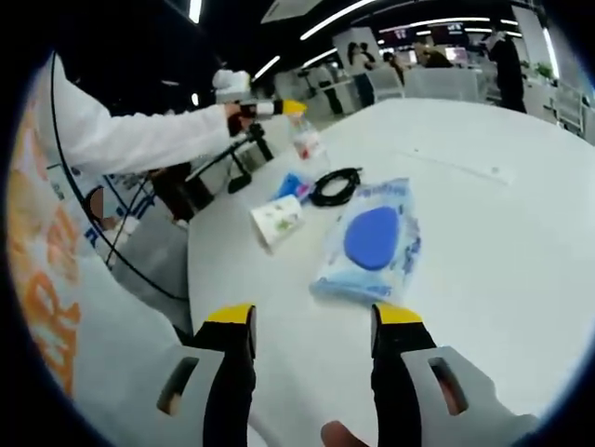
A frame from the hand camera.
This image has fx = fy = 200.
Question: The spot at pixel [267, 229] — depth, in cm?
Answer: 31.6 cm

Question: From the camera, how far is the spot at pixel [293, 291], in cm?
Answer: 25.8 cm

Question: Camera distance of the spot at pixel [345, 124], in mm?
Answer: 754 mm

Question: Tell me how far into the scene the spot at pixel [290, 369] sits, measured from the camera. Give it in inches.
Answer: 6.8 in

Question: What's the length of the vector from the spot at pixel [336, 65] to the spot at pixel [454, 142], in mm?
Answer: 4312 mm

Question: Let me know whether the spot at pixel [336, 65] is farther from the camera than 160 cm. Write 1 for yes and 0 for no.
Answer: 1

